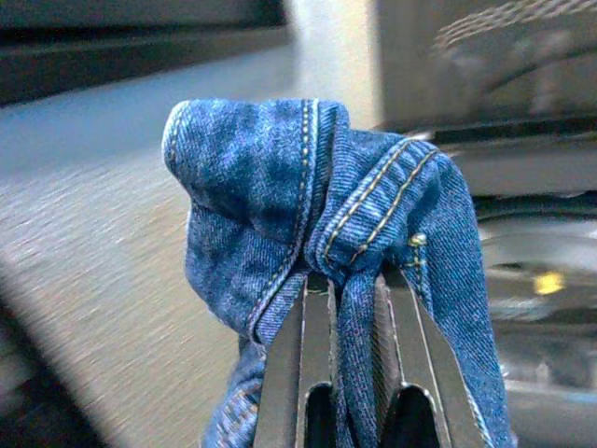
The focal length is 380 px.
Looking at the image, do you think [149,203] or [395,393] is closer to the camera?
[395,393]

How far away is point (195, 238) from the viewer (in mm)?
119

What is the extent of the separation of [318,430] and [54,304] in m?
0.349

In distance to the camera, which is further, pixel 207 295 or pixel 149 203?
pixel 149 203

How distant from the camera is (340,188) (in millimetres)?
99

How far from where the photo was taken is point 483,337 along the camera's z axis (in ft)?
0.352

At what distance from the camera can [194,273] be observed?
12.4cm

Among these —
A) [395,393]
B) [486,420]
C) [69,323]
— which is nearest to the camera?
[395,393]

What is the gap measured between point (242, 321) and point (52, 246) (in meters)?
0.294

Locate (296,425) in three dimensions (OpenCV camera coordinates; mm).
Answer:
(-1, 33, 63)

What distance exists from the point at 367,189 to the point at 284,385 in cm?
5.2

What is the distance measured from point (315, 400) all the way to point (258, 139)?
66 mm

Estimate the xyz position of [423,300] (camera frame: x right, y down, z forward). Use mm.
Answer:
(33, 21, 105)

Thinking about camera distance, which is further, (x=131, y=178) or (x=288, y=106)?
(x=131, y=178)

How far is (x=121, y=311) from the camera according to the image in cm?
38.4

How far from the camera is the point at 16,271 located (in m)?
0.316

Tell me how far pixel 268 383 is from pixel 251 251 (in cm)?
4.8

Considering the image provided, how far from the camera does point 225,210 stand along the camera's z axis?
0.109 metres

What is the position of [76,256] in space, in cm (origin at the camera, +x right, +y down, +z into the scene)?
(-20.6, 3.0, 34.7)

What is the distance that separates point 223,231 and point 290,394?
59mm

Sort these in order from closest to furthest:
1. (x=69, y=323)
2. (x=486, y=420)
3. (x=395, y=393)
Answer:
(x=395, y=393), (x=486, y=420), (x=69, y=323)

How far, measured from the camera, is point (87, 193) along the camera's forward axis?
349 mm

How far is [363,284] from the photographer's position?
0.314 ft
